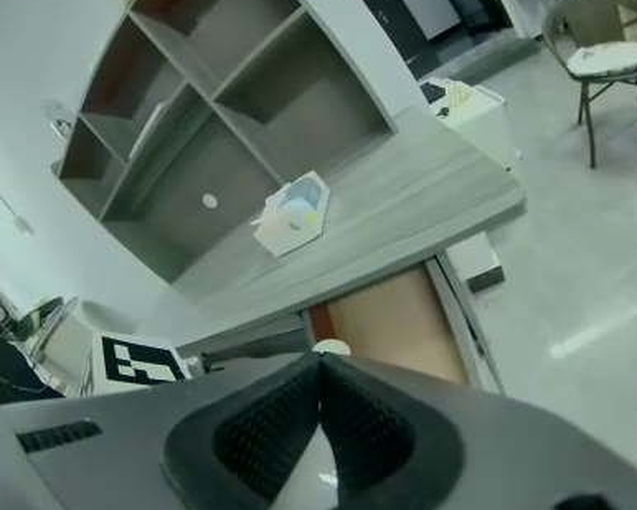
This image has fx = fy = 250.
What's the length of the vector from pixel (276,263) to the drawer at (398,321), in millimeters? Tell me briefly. Straight-line distance, pixel (276,263) to the drawer at (398,321): 185 mm.
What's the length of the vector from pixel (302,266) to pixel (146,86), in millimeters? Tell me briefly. Straight-line distance, pixel (302,266) to pixel (146,86): 608 mm.
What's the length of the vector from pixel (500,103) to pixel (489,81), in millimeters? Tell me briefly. Straight-line distance, pixel (500,103) to pixel (489,81): 1880 mm.
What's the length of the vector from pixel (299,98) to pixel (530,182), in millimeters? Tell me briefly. Straight-line distance, pixel (299,98) to pixel (530,182): 1088 mm.
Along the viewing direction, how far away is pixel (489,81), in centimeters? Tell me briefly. In camera coordinates, pixel (489,81) has a depth of 171.2 cm.
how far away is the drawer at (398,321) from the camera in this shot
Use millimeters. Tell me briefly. The drawer at (398,321) lies at roughly 313 mm from the camera.
